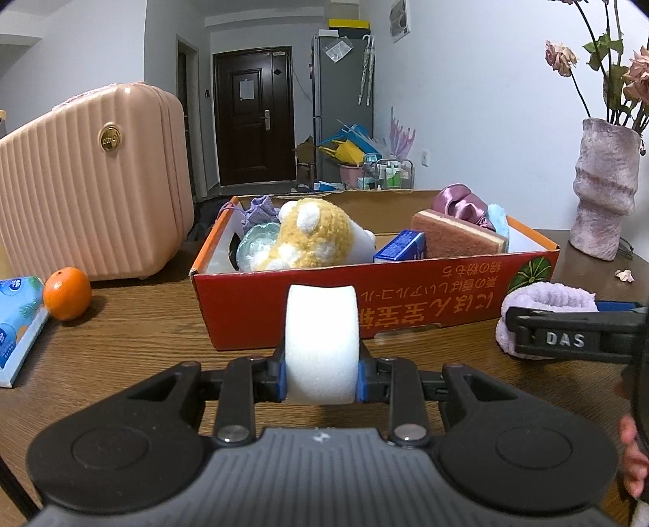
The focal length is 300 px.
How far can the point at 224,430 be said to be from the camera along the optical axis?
0.06 metres

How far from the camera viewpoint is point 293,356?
0.381 ft

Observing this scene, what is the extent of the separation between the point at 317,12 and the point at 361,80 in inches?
78.29

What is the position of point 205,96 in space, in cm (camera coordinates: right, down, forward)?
(-162.2, -241.0, 347.9)

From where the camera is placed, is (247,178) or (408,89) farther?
(247,178)

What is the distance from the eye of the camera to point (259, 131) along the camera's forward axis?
13.598ft

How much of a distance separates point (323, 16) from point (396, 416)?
15.762ft

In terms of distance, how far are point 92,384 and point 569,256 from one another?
0.64 meters

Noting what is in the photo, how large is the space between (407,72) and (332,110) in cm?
103.0

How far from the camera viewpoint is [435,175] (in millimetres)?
1533

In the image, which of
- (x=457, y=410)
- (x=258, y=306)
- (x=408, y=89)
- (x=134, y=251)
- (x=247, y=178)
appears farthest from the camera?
(x=247, y=178)

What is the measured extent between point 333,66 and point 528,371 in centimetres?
290.7

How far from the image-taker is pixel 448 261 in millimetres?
212

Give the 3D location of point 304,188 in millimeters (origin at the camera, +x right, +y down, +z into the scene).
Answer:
(-185, -833, 3010)

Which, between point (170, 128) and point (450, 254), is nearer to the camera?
point (450, 254)

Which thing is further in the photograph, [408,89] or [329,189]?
[329,189]

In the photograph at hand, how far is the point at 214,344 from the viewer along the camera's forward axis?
0.736 ft

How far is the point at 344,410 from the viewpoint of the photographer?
178 millimetres

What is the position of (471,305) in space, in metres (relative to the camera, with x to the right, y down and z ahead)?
(0.128, 0.030, 0.239)

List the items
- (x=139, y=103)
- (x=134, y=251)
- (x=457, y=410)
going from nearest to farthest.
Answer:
(x=457, y=410) → (x=139, y=103) → (x=134, y=251)

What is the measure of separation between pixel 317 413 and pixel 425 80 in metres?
1.84

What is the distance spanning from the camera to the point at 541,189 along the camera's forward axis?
75.2cm

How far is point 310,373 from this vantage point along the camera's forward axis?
116mm
